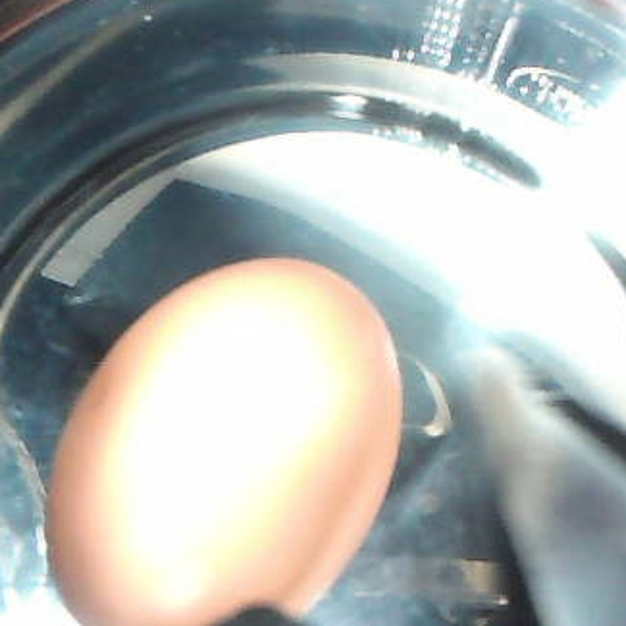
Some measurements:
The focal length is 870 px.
(1) Which way, and how far, should the hand shift sideways to be centered on the brown egg located at (228, 451), in cm? Answer in JSON. Use signs: + is right.
Solution: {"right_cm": -0.2}
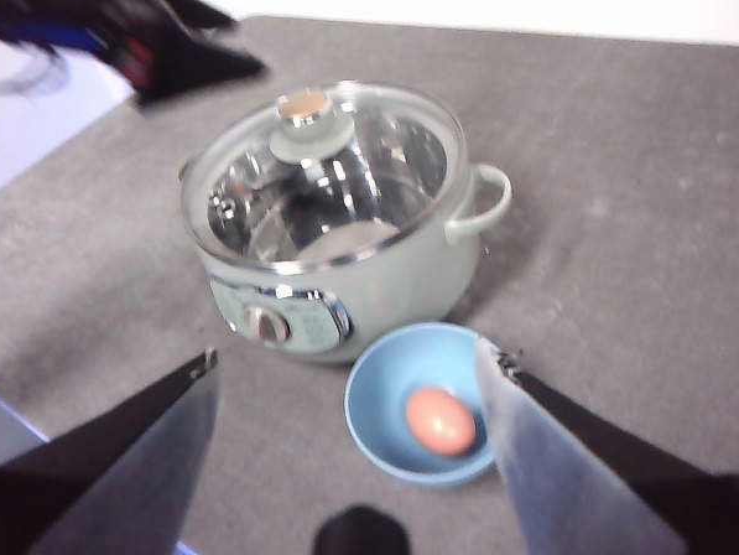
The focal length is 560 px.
(2) Which way, and how far, should the hand shift sideways to be centered on the brown egg located at (441, 419), in cm? Answer in JSON. Count right as positive.
Solution: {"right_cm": 6.2}
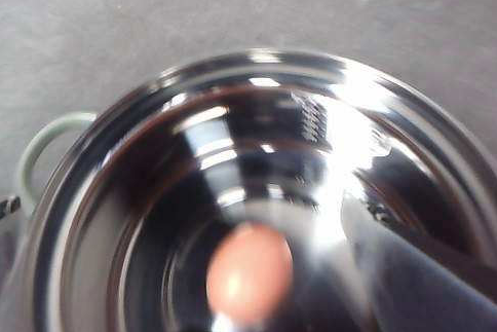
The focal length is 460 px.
(3) Which way, and how far, should the hand shift sideways to be centered on the brown egg located at (250, 273), in cm? Answer in JSON. Use signs: + is right.
Solution: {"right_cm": 3.4}
